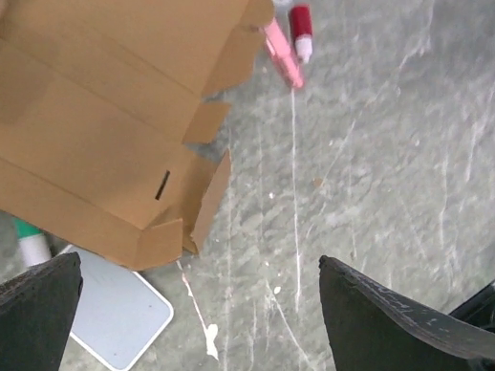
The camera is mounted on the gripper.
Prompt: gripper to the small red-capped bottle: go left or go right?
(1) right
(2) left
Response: (1)

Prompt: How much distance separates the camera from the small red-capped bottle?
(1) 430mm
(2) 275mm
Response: (1)

